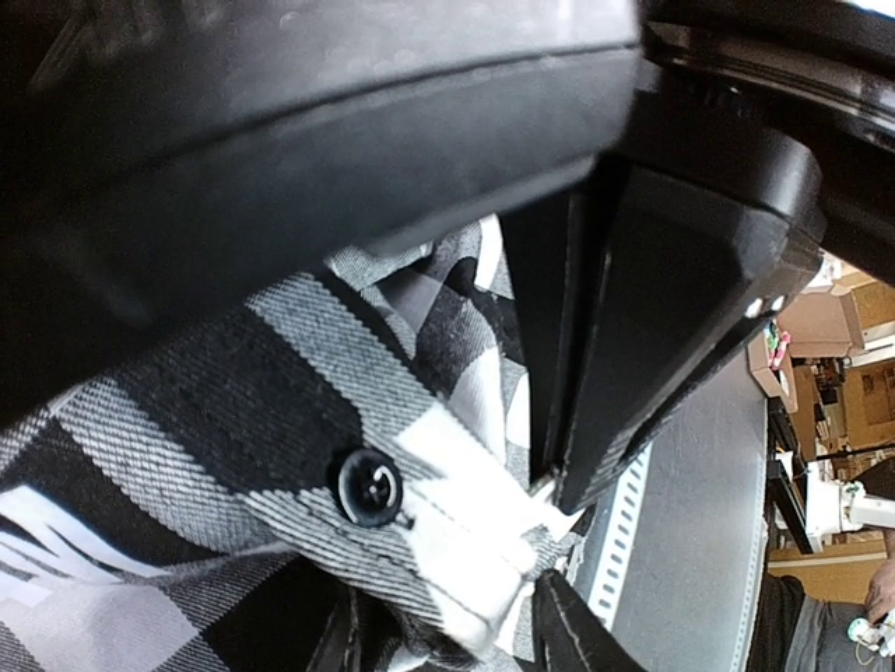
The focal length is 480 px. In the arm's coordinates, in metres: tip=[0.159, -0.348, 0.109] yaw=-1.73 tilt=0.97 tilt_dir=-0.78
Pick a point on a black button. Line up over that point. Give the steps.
Black button: pixel (371, 489)
Spot straight below the gripper: (447, 592)
Gap right in the picture ~ -0.027 m
Gap up in the picture ~ 0.023 m
Picture right, in the arm's axes = (cos(yaw), sin(yaw)) = (cos(-1.73), sin(-1.73)) = (-0.159, -0.987)
Picture up, in the arm's axes = (-sin(yaw), cos(yaw)) = (0.987, -0.159)
Move = gap right * picture right + gap up * picture up = -0.027 * (-0.159, -0.987) + 0.023 * (0.987, -0.159) = (0.027, 0.023) m
New position = tip + move = (0.159, -0.348) + (0.027, 0.023) = (0.186, -0.325) m
Distance to move = sqrt(0.027**2 + 0.023**2) = 0.035 m
Lined up before moving (within 0.02 m)? 0.035 >= 0.02, so no
